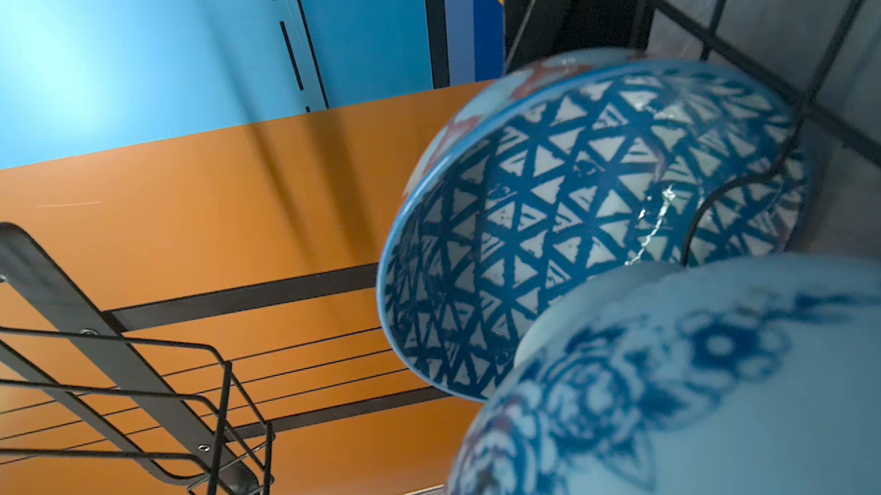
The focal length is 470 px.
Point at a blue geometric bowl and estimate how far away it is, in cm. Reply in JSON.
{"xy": [555, 223], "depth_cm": 17.2}
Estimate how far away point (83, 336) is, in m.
0.175
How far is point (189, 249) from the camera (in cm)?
33.0
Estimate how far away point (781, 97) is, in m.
0.102
